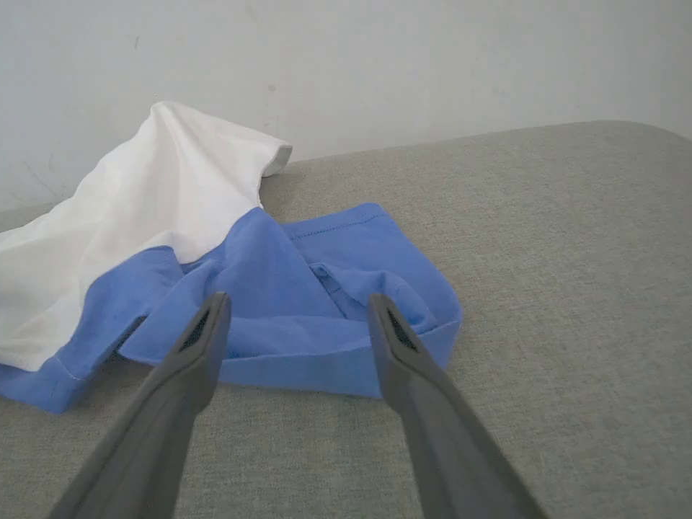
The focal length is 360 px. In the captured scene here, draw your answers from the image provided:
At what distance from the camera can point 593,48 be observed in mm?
497

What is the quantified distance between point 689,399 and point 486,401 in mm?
90

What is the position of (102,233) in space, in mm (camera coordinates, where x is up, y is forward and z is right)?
(19, 234, -173)

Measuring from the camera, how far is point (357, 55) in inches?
17.88

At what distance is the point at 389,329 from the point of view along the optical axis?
95 mm

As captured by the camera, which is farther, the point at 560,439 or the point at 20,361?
the point at 20,361

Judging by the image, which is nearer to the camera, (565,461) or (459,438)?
(459,438)

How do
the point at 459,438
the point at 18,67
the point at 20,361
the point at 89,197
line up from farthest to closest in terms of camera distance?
1. the point at 18,67
2. the point at 89,197
3. the point at 20,361
4. the point at 459,438

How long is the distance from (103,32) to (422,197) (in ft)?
1.387

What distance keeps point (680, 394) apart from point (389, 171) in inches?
10.04

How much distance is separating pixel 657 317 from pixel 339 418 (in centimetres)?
17.8

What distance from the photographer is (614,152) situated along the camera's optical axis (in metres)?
0.358

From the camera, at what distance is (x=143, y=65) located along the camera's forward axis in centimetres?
41.7

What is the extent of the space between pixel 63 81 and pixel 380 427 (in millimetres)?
548

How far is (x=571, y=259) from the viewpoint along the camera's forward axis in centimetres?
24.1

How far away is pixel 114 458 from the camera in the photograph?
5.6cm

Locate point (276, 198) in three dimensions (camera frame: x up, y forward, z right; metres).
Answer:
(0.055, 0.320, -0.064)

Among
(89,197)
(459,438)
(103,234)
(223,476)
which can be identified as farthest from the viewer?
(89,197)

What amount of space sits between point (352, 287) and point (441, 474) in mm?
136

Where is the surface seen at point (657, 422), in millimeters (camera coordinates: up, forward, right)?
(-70, 164, 134)

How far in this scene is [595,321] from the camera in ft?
0.669

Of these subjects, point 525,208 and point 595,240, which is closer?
point 595,240

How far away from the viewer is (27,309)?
0.706 ft
